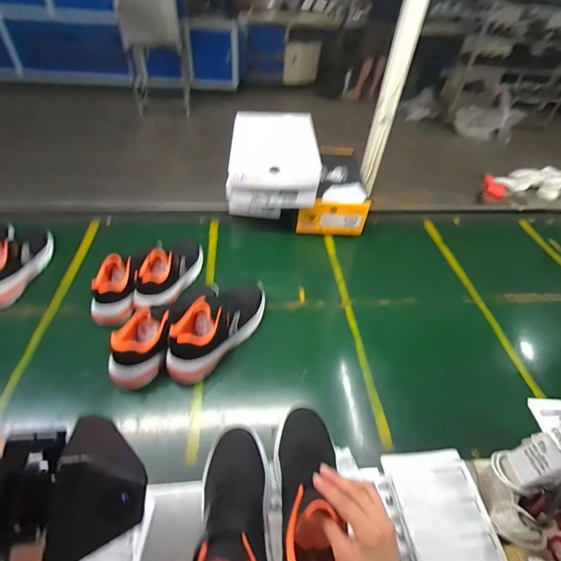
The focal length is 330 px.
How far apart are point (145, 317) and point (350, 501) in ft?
1.541

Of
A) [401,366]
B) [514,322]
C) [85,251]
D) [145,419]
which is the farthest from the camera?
[514,322]

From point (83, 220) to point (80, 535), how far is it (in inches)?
41.96

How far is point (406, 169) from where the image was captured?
148.3 centimetres

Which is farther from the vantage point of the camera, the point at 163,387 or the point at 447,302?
the point at 447,302

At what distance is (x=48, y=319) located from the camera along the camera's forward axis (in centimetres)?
74.6

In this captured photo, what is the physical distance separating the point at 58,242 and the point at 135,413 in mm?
547

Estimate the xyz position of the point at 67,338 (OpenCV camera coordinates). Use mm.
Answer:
(-473, 129, 729)

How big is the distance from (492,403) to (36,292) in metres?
1.095

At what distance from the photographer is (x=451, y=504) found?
49.1 cm

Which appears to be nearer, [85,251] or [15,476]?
[15,476]

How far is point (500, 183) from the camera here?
1.231 metres

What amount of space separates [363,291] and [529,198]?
89.4 cm

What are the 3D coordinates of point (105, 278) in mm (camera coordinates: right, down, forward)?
(-388, -5, 728)

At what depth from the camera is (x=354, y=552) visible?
0.361 m

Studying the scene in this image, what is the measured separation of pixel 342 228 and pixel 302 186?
0.199m

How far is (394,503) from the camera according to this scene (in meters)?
0.493

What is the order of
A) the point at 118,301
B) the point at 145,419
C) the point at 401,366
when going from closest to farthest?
the point at 145,419, the point at 118,301, the point at 401,366

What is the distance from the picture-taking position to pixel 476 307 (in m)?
0.804

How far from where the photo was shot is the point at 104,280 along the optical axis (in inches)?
28.52

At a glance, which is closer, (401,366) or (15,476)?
(15,476)

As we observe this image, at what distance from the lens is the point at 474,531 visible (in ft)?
1.559

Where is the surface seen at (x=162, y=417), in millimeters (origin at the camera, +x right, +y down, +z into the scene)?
(-241, 280, 673)
